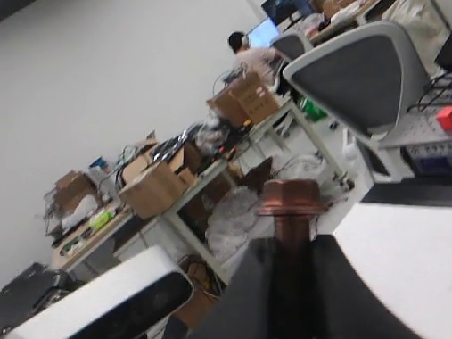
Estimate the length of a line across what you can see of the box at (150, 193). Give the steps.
Physical size: about 24.6 cm
Opposite edges: (134, 209), (172, 172)
Apparent size = sqrt((172 - 134)^2 + (209 - 172)^2) = 53 px
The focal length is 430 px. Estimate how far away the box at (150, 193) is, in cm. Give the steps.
Distance = focal length * physical size / apparent size = 430 * 24.6 / 53 = 199.6 cm
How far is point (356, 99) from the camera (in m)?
1.306
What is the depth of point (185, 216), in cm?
228.1
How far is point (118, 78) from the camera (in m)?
3.311
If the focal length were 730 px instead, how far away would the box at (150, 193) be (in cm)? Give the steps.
Distance = focal length * physical size / apparent size = 730 * 24.6 / 53 = 338.8 cm
